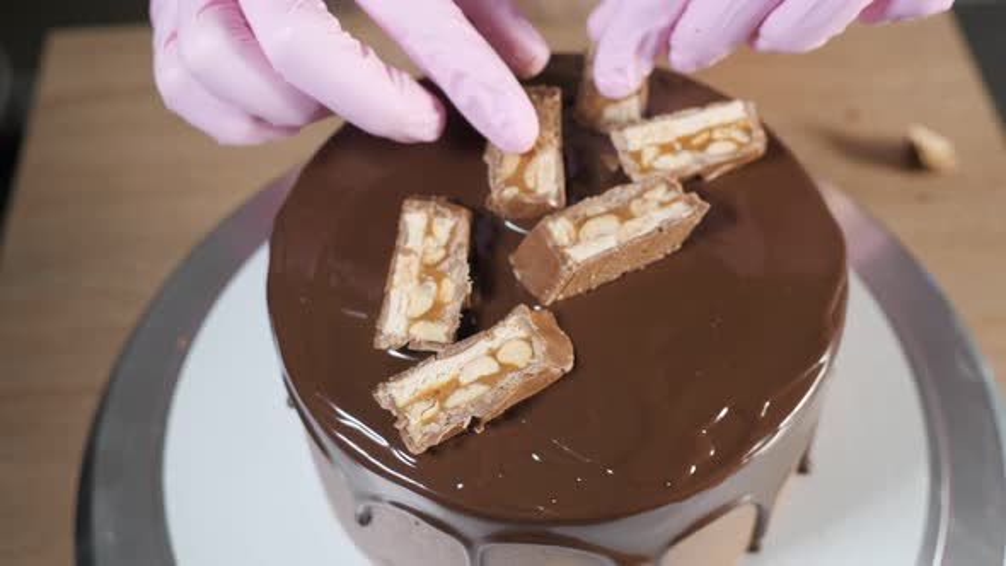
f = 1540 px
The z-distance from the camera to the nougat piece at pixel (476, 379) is 399 mm.
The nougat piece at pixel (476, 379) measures 21 mm across.
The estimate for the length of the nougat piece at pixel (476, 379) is 49 mm.
